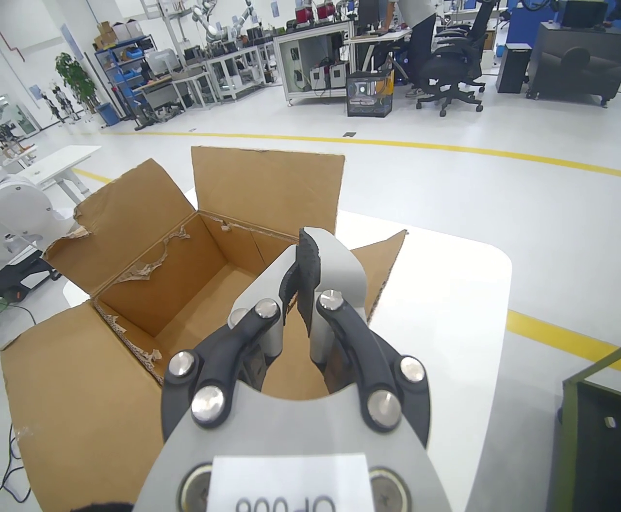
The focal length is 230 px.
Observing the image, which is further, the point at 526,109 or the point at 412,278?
the point at 526,109

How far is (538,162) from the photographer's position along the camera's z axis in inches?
58.59

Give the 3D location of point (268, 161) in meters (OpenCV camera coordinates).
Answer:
(-0.045, -0.122, 0.324)

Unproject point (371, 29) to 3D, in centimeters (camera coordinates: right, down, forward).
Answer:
(80.3, -244.5, 241.8)

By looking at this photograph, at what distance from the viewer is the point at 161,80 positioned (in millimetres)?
4158

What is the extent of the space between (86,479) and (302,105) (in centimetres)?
386.6

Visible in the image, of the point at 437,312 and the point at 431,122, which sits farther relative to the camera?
the point at 431,122

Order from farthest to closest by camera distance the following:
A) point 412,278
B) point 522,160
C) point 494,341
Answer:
point 522,160
point 412,278
point 494,341

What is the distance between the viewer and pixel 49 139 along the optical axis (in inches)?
176.69

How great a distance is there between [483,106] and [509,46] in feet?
2.727

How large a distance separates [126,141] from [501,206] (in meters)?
5.286

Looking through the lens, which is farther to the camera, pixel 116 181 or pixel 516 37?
pixel 516 37

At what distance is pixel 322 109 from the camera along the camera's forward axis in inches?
118.90

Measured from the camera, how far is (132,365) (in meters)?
0.253

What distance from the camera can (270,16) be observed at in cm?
418.1

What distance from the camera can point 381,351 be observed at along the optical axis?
0.233 feet

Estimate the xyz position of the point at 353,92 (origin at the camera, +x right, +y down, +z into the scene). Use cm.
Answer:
(60.0, -175.1, 253.0)

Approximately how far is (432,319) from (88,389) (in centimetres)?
46.4

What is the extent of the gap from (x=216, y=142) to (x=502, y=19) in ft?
14.879

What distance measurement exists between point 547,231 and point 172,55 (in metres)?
6.053

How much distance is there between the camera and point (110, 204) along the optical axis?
1.164 feet

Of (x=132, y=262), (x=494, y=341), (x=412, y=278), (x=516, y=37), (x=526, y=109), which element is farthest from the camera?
(x=516, y=37)

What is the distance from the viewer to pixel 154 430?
20.1 cm
